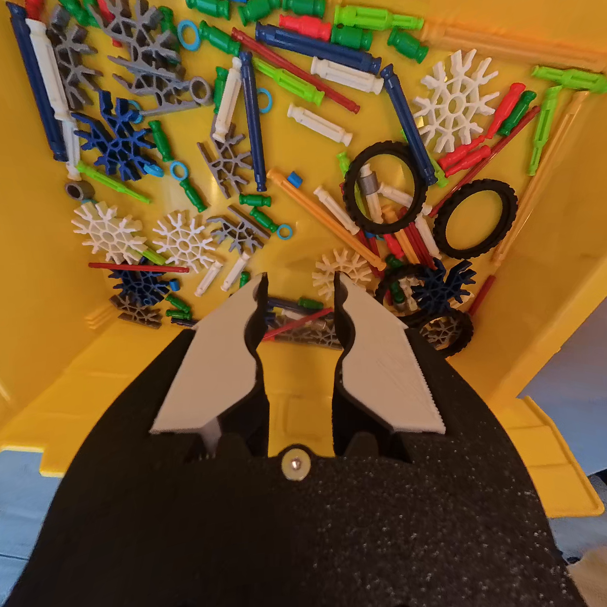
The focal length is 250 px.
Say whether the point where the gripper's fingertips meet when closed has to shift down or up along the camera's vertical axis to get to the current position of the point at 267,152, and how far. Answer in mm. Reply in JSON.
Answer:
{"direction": "up", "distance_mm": 65}

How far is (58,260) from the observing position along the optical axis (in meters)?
0.141

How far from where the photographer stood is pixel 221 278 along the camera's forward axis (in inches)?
6.83

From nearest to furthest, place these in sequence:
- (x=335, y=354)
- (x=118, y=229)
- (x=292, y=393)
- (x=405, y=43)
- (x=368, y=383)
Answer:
(x=368, y=383), (x=405, y=43), (x=118, y=229), (x=292, y=393), (x=335, y=354)

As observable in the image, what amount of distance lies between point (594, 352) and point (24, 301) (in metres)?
0.387

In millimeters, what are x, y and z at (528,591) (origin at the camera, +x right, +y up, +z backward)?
(34, -43, -38)

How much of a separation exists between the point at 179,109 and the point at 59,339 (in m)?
0.144

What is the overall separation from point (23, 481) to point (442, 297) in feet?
9.448

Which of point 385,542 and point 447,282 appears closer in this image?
point 385,542

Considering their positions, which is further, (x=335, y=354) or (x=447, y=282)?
(x=335, y=354)

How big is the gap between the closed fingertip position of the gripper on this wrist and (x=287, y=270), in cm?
2.1

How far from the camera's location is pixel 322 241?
0.516 feet

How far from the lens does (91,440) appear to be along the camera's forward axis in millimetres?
60

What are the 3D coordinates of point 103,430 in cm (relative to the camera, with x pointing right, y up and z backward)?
(-4.9, -3.1, -6.2)

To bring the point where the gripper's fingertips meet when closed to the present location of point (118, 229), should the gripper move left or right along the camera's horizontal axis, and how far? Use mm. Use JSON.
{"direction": "left", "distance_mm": 106}

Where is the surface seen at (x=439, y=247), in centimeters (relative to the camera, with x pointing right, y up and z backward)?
(8.1, 3.4, -15.3)

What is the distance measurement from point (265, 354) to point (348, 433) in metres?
0.124

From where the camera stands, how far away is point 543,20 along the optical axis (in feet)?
0.335

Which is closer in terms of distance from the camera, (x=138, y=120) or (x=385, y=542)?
(x=385, y=542)

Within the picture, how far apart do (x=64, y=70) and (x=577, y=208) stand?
250 mm

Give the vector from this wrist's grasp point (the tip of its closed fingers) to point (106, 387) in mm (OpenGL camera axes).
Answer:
(-118, -65, 0)

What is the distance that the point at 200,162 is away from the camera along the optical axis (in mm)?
137

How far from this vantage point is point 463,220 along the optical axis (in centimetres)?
15.1

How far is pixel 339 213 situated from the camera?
5.63 inches

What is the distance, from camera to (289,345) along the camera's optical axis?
0.657 ft

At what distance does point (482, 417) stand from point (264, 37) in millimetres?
160

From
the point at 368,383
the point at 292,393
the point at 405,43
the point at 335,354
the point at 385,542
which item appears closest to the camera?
the point at 385,542
